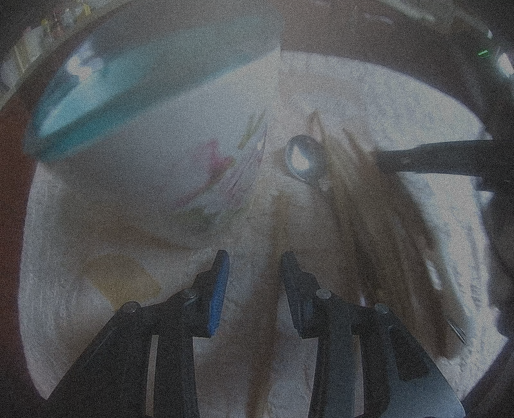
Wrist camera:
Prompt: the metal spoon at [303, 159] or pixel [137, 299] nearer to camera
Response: pixel [137, 299]

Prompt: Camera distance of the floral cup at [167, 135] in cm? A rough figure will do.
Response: 4 centimetres

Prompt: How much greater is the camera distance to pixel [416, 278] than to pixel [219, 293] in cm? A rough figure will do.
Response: 2 centimetres

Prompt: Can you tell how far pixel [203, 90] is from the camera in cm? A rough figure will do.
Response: 4 centimetres

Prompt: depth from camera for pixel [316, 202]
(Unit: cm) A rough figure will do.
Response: 15 centimetres

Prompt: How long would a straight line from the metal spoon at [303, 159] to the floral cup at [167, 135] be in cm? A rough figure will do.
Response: 13 centimetres

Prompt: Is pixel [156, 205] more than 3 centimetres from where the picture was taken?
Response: yep

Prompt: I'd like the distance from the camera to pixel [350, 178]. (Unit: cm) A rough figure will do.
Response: 15 centimetres

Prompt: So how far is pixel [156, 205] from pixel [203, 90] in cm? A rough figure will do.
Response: 4 centimetres

